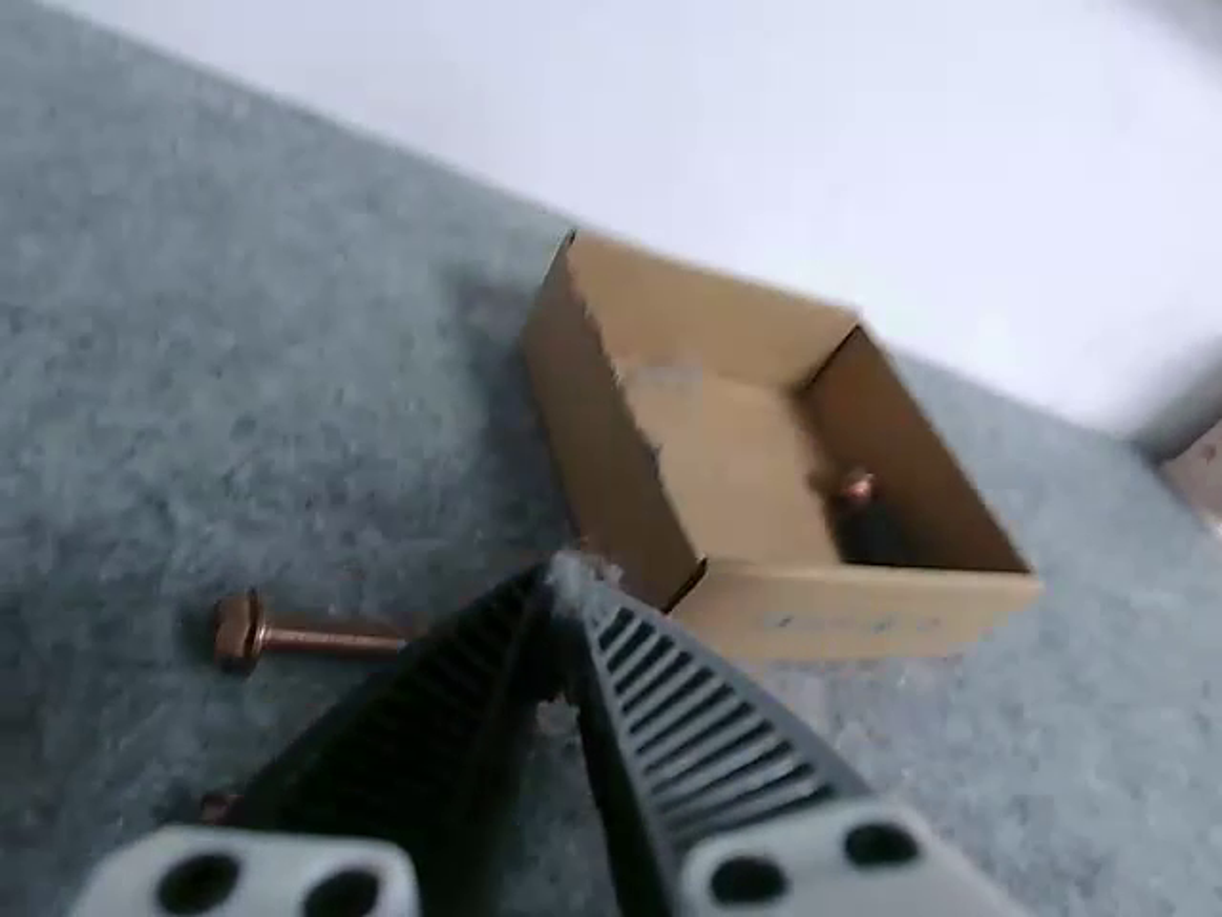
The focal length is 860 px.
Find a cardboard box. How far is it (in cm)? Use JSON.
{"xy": [707, 400], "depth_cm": 38.0}
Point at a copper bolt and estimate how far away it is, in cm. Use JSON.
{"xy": [249, 631], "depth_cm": 19.8}
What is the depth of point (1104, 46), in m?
0.404
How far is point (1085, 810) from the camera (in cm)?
30.8
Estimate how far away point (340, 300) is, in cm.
31.6
